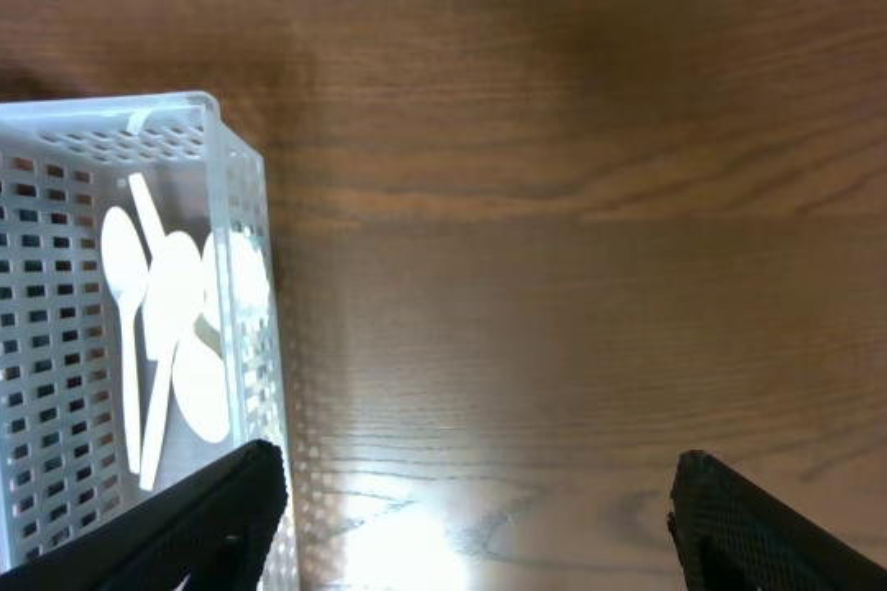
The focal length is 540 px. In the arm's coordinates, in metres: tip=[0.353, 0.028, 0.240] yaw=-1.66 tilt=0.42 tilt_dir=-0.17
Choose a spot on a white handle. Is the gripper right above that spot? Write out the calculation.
White handle: at (130, 388)
Spot straight below the gripper: (462, 344)
Gap right in the picture ≈ -0.209 m
Gap up in the picture ≈ -0.027 m
Picture right, in the arm's axes = (cos(yaw), sin(yaw)) = (cos(-1.66), sin(-1.66)) = (-0.089, -0.996)
Picture up, in the arm's axes = (-sin(yaw), cos(yaw)) = (0.996, -0.089)
Move = gap right × picture right + gap up × picture up = -0.209 × (-0.089, -0.996) + (-0.027) × (0.996, -0.089) = (-0.008, 0.211) m
Target = tip + move = (0.353, 0.028) + (-0.008, 0.211) = (0.345, 0.239) m
Distance to move = √((-0.008)² + 0.211²) = 0.211 m
Lined up (within 0.02 m)? 0.211 ≥ 0.02, so no
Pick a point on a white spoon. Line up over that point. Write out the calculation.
White spoon: at (120, 243)
Spot straight below the gripper: (462, 344)
Gap right in the picture ≈ -0.209 m
Gap up in the picture ≈ 0.064 m
Picture right, in the arm's axes = (cos(yaw), sin(yaw)) = (cos(-1.66), sin(-1.66)) = (-0.089, -0.996)
Picture up, in the arm's axes = (-sin(yaw), cos(yaw)) = (0.996, -0.089)
Move = gap right × picture right + gap up × picture up = -0.209 × (-0.089, -0.996) + 0.064 × (0.996, -0.089) = (0.082, 0.202) m
Target = tip + move = (0.353, 0.028) + (0.082, 0.202) = (0.435, 0.230) m
Distance to move = √(0.082² + 0.202²) = 0.218 m
Lined up before moving (within 0.02 m)? 0.218 ≥ 0.02, so no
